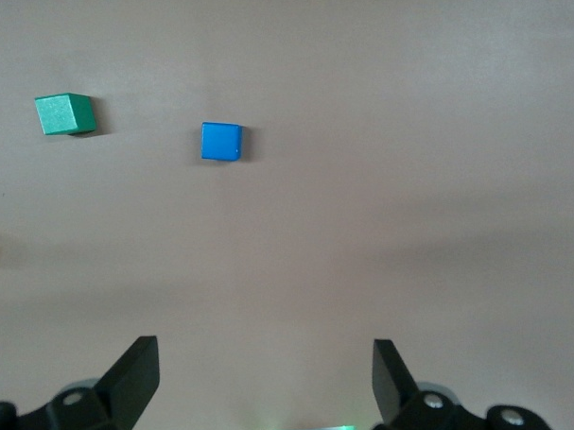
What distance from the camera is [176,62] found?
52.6cm

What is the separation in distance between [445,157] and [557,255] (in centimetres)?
25.0

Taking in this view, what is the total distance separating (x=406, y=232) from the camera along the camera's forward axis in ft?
1.88

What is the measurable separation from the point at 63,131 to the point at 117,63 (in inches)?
4.88

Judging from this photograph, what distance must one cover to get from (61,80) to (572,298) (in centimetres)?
86.8

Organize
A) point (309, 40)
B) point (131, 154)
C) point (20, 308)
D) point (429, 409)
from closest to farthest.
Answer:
1. point (429, 409)
2. point (309, 40)
3. point (131, 154)
4. point (20, 308)

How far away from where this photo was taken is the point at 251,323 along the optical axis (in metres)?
0.61

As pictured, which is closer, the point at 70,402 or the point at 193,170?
the point at 70,402

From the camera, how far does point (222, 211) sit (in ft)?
1.87

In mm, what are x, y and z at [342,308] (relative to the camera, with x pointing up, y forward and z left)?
(-154, 600, -92)

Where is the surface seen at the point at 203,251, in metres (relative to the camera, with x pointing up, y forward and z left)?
(-0.059, 0.584, 0.132)

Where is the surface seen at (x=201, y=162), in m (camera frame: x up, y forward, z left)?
(0.080, 0.555, 0.128)

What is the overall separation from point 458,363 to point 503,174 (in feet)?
1.07

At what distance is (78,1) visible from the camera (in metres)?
0.51

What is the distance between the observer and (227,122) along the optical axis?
0.54m

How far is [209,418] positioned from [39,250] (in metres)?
0.40

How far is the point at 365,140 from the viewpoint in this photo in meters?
0.54

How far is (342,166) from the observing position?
0.55m

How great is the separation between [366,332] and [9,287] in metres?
0.59

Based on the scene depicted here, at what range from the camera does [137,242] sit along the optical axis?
1.913ft

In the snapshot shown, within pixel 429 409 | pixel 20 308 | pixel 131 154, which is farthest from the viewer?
pixel 20 308

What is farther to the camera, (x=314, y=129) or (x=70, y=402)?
(x=314, y=129)

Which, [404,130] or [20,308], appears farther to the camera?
[20,308]
